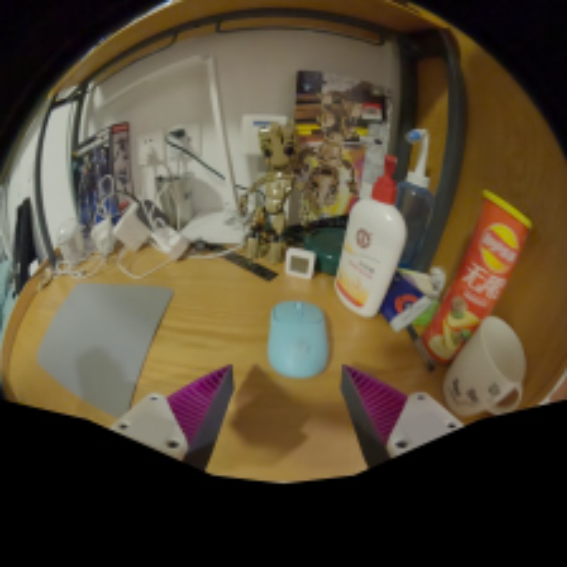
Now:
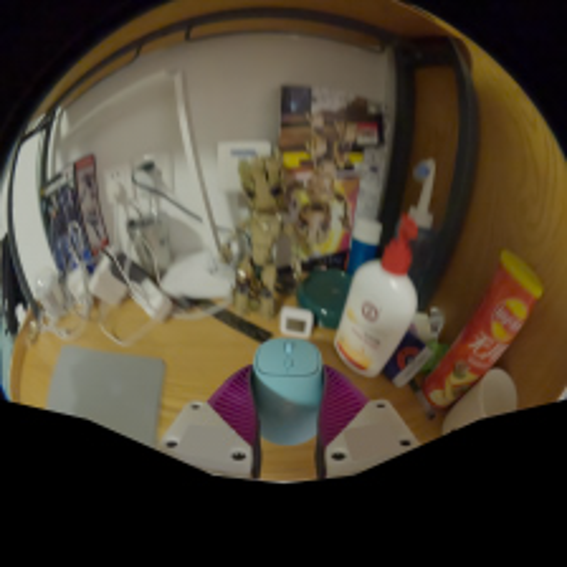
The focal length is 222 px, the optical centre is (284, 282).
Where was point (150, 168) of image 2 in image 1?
[181, 135]
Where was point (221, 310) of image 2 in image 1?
[232, 252]
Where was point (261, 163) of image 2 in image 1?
[277, 127]
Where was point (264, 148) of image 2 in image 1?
[281, 120]
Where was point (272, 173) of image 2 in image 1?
[286, 135]
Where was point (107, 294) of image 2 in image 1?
[129, 238]
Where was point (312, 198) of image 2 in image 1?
[322, 163]
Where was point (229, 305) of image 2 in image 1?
[240, 249]
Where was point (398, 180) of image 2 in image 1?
[403, 156]
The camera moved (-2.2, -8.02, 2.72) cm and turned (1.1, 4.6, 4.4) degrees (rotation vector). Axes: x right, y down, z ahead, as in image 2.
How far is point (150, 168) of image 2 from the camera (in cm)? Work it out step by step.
Match in image 1: (181, 135)
Lens distortion: too large to triangulate
Depth by eye ≈ 32.7 cm
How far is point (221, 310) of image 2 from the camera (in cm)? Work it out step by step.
Match in image 1: (232, 252)
Lens distortion: small
Corrected for the turn = (232, 252) rotated by (-1.1, -4.6, -4.4) degrees = (211, 261)
Parallax in y = 261 - 310 = -49 px
Pixels from centre = 261 - 282 = -21 px
Depth = (focal length × move down - pixels from centre × move ahead) / parallax = (222 × (-8.02) - (-21) × 2.72) / (-49) = (-1780.44 - (-57.12)) / (-49) = -1723.32 / (-49) = 35.2 cm
